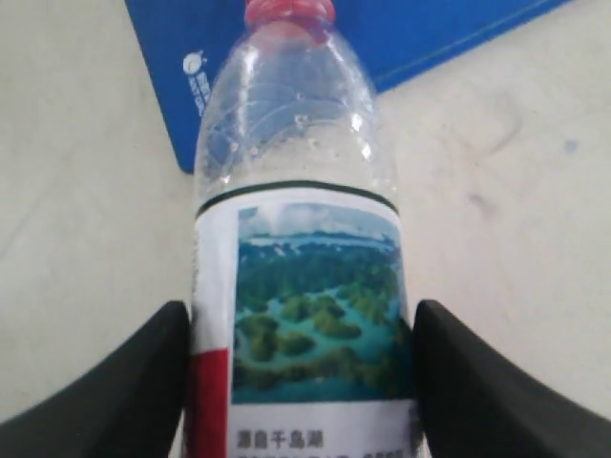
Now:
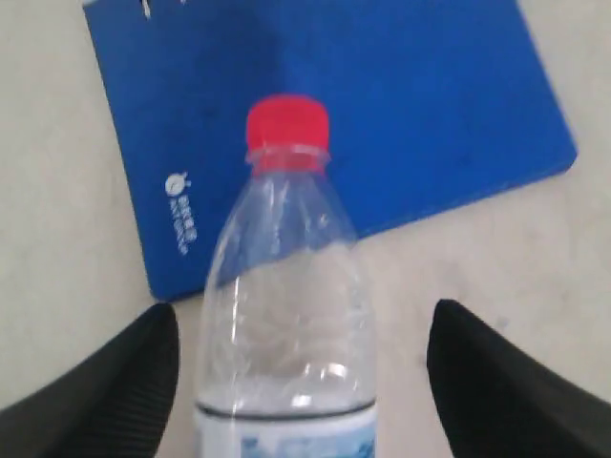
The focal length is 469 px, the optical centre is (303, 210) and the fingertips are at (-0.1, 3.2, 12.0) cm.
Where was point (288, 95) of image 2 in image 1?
out of view
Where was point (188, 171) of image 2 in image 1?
[204, 49]
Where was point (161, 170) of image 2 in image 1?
[179, 52]
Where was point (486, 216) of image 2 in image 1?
[539, 38]
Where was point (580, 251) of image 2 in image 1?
out of view
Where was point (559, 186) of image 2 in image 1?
out of view
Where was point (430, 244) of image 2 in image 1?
[475, 76]
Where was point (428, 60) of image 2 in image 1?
out of view
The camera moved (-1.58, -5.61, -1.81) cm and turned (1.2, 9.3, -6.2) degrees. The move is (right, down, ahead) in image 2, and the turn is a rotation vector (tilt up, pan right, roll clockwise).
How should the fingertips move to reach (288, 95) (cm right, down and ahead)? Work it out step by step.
Match in image 1: out of view, so can't triangulate
Depth ≈ 21.5 cm
Right of the camera = (x − centre x) × depth / focal length = (288 − 303) × 21.5 / 469 = -0.7 cm
Down from the camera = (y − centre y) × depth / focal length = (95 − 210) × 21.5 / 469 = -5.3 cm
Offset = (right, down, depth) − fingertips = (-0.7, -5.3, 21.5) − (-0.1, 3.2, 12.0) = (-0.6, -8.5, 9.5) cm
Between the fingers? no
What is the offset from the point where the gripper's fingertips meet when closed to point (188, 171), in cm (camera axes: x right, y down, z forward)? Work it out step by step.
Match in image 1: (204, 49)
Lens distortion: small
Corrected for the turn = (204, 49) rotated by (-1.2, -9.3, 6.2) degrees = (141, 38)
Parallax in y = 38 − 171 = -133 px
Pixels from centre = 38 − 210 = -172 px
Depth = (focal length × move down − pixels from centre × move ahead) / parallax = (469 × (-5.61) − (-172) × (-1.81)) / (-133) = (-2631.09 − 311.32) / (-133) = -2942.41 / (-133) = 22.1 cm
Right of the camera = (x − centre x) × depth / focal length = (188 − 303) × 22.1 / 469 = -5.4 cm
Down from the camera = (y − centre y) × depth / focal length = (171 − 210) × 22.1 / 469 = -1.8 cm
Offset = (right, down, depth) − fingertips = (-5.4, -1.8, 22.1) − (-0.1, 3.2, 12.0) = (-5.3, -5.0, 10.1) cm
Between the fingers? no
